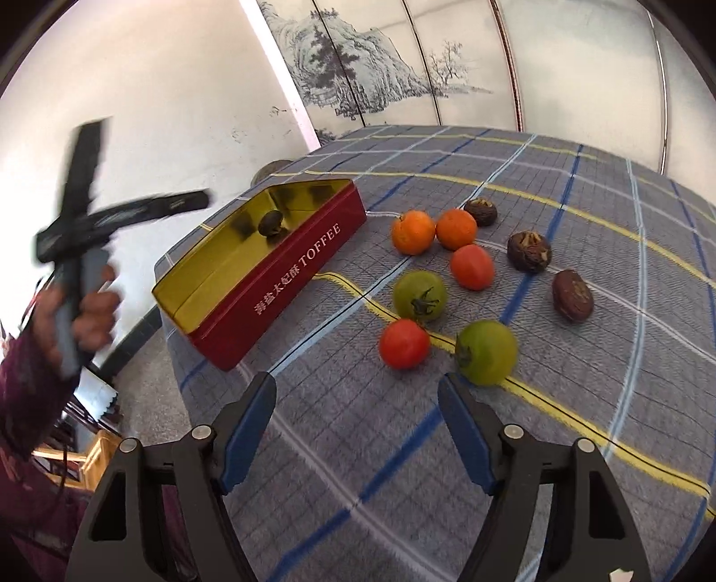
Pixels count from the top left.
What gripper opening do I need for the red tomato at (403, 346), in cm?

3 cm.

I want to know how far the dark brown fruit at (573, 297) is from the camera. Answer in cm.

13 cm.

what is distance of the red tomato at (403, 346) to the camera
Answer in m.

0.15 m.

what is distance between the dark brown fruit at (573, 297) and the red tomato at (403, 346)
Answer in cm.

11 cm.

